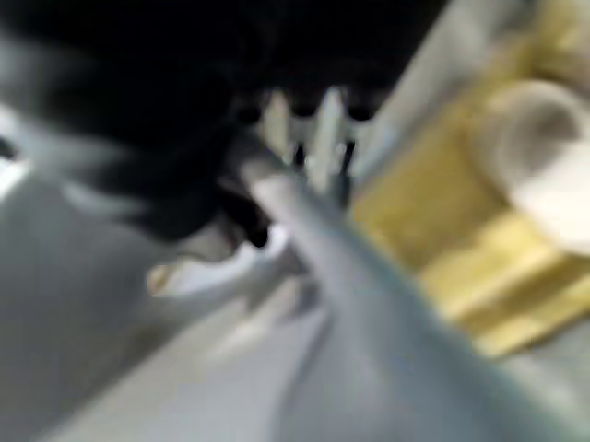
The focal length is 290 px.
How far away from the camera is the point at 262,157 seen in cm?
8.5

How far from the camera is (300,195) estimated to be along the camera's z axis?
78 millimetres

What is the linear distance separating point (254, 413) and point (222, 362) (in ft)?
0.097

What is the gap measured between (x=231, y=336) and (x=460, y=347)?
8.7cm

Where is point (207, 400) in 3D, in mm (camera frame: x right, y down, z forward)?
(-26, 60, 105)

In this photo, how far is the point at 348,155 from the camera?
136 mm

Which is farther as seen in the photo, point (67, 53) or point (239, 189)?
point (239, 189)

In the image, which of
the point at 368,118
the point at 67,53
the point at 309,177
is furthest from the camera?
the point at 309,177

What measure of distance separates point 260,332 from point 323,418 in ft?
0.143

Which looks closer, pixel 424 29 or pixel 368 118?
pixel 424 29

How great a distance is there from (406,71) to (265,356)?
0.323 feet

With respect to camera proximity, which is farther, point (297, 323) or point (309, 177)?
point (309, 177)

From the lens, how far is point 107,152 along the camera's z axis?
0.208 ft

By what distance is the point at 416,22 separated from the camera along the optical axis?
0.223 feet

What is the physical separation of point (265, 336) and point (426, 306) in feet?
0.200

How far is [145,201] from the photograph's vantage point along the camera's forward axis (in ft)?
0.262

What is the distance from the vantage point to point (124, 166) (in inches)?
2.65

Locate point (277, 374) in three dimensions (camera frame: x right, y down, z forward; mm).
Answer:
(-1, 45, 94)

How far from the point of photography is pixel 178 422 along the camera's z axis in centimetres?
10.5

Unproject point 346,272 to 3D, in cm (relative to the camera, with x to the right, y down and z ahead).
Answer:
(1.5, 0.9, 6.8)

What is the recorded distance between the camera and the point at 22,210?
0.185 m

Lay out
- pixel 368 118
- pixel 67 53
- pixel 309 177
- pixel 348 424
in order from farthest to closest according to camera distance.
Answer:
1. pixel 309 177
2. pixel 368 118
3. pixel 348 424
4. pixel 67 53
